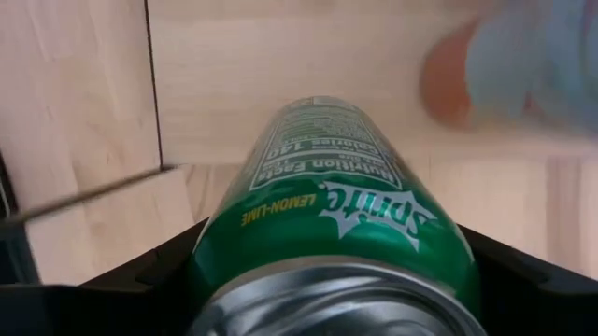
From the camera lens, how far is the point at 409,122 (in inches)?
7.80

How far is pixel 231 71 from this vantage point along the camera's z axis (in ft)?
0.64

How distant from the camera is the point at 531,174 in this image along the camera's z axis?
0.802ft

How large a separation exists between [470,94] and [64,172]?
1.027ft

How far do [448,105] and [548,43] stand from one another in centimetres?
7.1

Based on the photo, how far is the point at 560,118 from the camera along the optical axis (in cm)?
19.6

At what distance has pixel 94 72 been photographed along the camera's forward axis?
23.5 cm

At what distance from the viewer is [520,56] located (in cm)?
19.1

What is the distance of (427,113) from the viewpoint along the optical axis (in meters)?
0.20

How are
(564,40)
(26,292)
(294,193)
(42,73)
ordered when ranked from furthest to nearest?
(42,73) > (564,40) > (294,193) > (26,292)

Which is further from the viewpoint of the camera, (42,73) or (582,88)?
(42,73)

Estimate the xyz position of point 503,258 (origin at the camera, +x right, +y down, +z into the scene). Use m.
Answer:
(0.047, 0.020, 0.069)

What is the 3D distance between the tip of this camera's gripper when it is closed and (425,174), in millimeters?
166

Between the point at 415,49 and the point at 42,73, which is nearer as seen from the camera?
the point at 415,49

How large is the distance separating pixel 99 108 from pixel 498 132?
0.29m

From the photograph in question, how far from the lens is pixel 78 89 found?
0.779 ft

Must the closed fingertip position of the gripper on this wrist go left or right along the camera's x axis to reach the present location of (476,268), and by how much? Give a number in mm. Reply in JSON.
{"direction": "right", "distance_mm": 32}

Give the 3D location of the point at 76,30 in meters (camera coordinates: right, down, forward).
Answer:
(-0.170, -0.108, 0.231)

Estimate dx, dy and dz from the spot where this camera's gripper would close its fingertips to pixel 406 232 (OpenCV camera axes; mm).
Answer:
(11, -6, -49)

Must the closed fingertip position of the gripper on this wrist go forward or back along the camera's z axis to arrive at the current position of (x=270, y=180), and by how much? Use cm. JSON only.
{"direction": "back", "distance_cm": 3.8}

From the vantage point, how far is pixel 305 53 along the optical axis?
194 mm

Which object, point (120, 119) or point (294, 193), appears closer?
point (294, 193)

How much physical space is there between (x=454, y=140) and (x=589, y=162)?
0.14 metres

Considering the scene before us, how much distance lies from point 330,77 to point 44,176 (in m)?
0.24

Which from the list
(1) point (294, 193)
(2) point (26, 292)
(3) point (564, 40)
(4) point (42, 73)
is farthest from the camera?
(4) point (42, 73)

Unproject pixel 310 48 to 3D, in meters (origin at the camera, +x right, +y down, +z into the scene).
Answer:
(0.009, -0.078, 0.193)

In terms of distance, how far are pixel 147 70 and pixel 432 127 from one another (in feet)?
0.71
